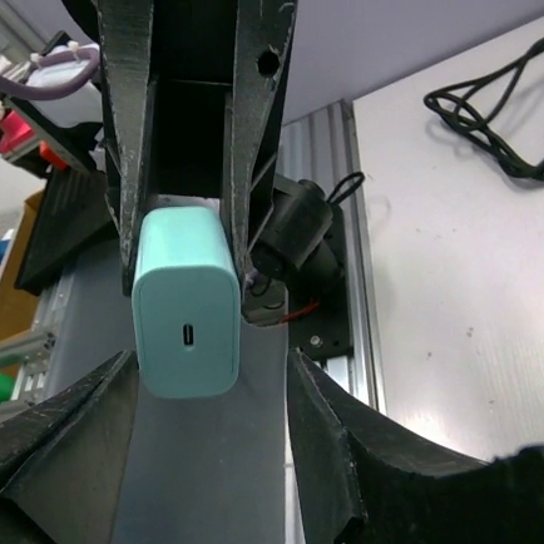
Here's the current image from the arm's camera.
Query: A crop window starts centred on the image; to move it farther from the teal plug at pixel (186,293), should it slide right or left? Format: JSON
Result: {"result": "right"}
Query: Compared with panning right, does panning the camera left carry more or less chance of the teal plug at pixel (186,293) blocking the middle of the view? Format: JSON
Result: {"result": "more"}
